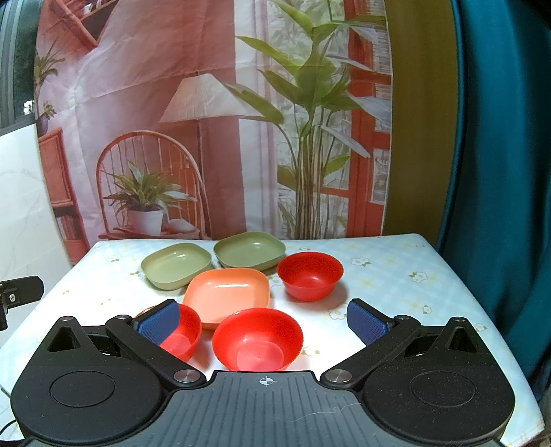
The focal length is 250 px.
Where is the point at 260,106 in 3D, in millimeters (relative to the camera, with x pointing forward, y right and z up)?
(573, -6, 330)

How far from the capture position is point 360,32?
440 mm

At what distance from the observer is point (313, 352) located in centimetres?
33.9

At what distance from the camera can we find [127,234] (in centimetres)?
80.8

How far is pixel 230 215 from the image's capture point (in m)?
0.732

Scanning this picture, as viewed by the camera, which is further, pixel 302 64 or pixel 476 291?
pixel 302 64

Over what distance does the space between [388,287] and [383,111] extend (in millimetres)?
423

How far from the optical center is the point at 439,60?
1.530ft

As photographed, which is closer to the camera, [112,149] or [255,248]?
[255,248]

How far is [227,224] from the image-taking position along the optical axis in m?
0.747

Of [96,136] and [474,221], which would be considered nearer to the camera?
[474,221]

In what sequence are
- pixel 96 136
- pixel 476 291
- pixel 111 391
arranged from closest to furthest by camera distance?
pixel 111 391
pixel 476 291
pixel 96 136

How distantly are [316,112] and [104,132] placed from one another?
63.1 cm

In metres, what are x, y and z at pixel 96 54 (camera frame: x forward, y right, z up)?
(0.519, -0.523, 0.584)

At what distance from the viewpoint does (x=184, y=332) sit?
371 mm

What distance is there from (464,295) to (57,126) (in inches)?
50.34

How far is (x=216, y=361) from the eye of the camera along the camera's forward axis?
1.093ft

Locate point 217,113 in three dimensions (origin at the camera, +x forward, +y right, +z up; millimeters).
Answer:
(593, -117, 322)

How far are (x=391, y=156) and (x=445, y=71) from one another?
1.161ft

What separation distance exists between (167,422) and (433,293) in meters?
0.516

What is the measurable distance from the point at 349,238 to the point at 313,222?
10.9 cm

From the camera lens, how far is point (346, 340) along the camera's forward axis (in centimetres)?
35.2

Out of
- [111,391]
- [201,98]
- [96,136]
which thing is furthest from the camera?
[96,136]
